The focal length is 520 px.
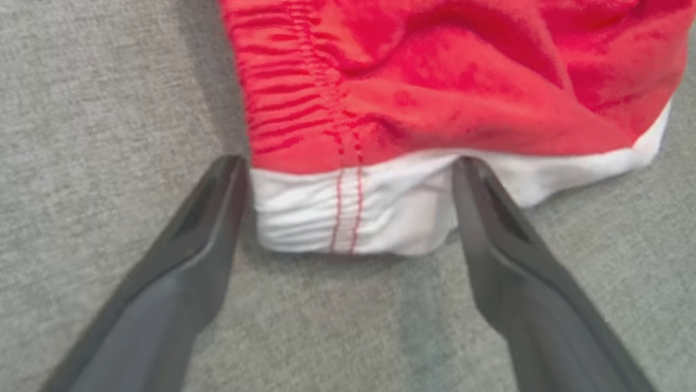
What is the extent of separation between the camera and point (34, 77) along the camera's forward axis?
3.95 inches

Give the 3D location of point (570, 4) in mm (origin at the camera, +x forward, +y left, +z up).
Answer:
(137, -61, 53)

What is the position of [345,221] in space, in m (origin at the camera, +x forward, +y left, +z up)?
(0.095, 0.000, -0.004)

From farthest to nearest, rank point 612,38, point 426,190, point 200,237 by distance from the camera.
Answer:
point 612,38 → point 426,190 → point 200,237

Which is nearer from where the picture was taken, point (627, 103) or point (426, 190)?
point (426, 190)

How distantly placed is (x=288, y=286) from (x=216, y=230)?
27 millimetres

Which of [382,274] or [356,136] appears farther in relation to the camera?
[382,274]

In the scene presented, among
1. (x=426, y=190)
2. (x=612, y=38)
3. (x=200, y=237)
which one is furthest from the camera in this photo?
(x=612, y=38)

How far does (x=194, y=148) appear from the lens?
107 mm

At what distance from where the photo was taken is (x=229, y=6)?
0.091 m

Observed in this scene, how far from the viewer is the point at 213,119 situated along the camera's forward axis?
111 millimetres

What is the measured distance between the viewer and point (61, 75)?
0.103m

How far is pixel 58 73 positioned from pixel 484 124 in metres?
0.087

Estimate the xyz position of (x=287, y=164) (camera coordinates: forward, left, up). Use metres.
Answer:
(0.089, 0.010, 0.006)

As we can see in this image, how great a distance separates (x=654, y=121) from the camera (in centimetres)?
15.5

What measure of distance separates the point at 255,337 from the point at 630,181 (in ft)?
0.403

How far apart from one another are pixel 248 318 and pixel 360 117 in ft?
0.144

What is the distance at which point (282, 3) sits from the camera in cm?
9.4

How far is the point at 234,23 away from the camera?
3.61 inches

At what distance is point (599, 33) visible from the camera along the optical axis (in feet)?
0.477

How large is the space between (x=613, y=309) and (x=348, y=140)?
3.63 inches

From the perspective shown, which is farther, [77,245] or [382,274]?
[382,274]

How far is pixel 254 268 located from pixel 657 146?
0.129m
